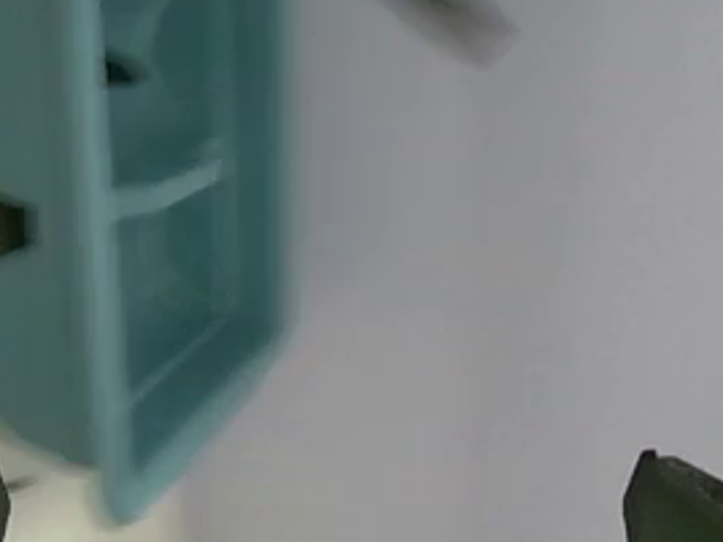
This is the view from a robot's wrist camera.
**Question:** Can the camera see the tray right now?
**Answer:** yes

